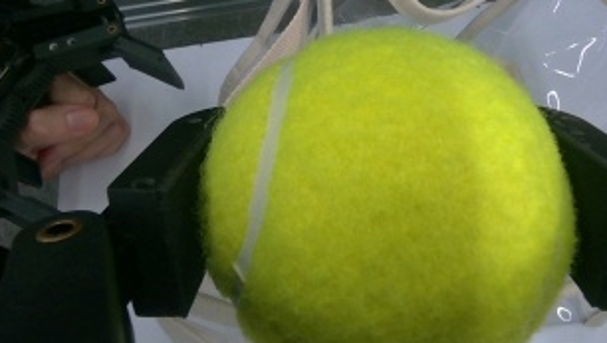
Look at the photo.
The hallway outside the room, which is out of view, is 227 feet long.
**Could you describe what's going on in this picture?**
A black gripper is holding a fuzzy yellow-green tennis ball close to the camera. Behind it are cream fabric straps, some clear plastic and a pale surface. On the left, part of a person's hand shows next to some black mechanical parts.

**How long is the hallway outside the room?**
227 feet.

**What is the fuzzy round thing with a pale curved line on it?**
It's a tennis ball.

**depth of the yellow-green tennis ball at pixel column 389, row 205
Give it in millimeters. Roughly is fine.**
approx. 63mm

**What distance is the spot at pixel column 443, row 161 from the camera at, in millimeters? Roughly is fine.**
approx. 64mm

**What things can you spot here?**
I can see a tennis ball, black gripper jaws, part of a hand, cream straps, clear plastic and some black mechanical parts.

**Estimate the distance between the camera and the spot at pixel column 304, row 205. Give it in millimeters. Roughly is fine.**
approx. 66mm

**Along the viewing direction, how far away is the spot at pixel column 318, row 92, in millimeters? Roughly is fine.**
approx. 72mm

